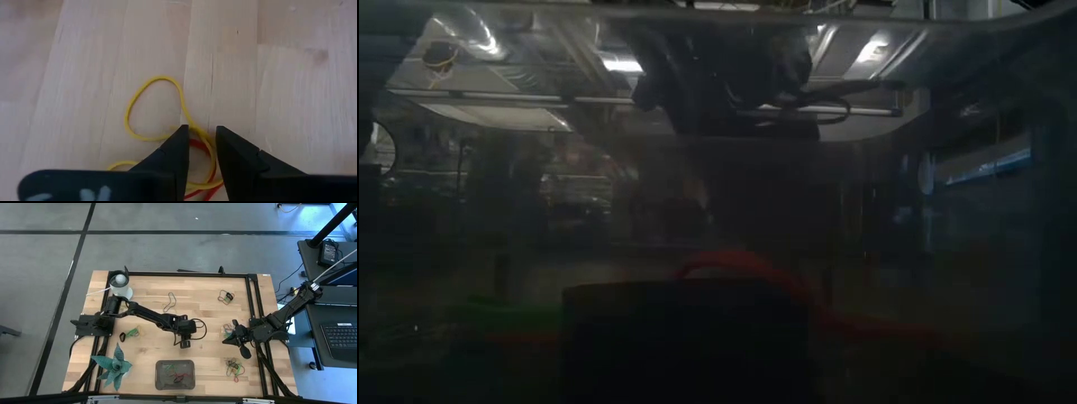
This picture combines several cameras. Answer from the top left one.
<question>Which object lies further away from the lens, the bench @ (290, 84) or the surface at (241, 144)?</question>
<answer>the bench @ (290, 84)</answer>
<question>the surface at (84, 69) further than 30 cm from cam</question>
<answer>no</answer>
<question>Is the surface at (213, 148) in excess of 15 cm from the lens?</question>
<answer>no</answer>
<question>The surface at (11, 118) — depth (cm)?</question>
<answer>10.2 cm</answer>
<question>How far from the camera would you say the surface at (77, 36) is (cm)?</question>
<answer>11.0 cm</answer>
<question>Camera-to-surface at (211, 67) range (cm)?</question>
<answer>10.6 cm</answer>
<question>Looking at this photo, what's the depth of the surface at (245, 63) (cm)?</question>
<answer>10.6 cm</answer>
